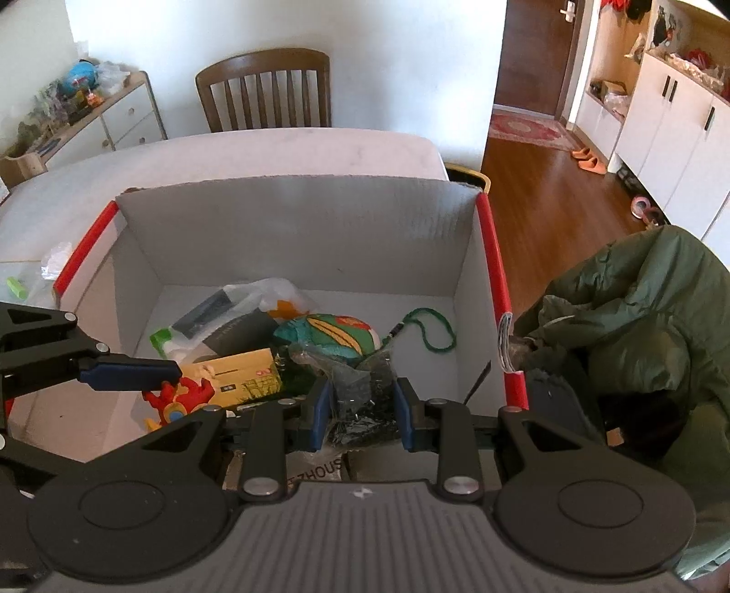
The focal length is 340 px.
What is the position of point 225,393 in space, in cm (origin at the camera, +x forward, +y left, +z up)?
(18.5, 8.0, -5.2)

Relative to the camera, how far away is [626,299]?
397 mm

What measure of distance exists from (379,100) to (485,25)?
465mm

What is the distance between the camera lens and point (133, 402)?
223mm

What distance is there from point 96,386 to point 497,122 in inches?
104.94

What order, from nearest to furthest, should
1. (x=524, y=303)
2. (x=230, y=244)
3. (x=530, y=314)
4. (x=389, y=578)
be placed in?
(x=389, y=578)
(x=230, y=244)
(x=530, y=314)
(x=524, y=303)

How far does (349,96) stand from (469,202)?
1.063 metres

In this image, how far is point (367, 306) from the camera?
0.272 metres

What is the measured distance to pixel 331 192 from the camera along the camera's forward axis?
20.9 cm

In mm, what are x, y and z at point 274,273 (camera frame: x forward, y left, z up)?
(270, 71, 26)

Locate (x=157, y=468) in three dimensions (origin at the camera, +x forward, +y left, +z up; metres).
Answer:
(0.054, 0.041, -0.033)

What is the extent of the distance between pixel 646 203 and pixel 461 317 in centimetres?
213.6

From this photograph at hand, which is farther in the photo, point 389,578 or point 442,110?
point 442,110

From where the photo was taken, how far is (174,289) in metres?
0.289

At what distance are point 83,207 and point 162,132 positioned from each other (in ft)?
3.169

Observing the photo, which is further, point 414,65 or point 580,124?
point 580,124

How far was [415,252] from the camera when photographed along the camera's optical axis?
0.240m

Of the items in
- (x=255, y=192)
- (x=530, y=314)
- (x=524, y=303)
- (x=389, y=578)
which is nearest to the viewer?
(x=389, y=578)

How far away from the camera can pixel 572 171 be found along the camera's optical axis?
1.782 meters

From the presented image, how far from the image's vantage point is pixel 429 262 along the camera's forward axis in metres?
0.246

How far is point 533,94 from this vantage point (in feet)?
7.004

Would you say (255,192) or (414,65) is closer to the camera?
(255,192)

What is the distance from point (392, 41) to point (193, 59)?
70.6 cm
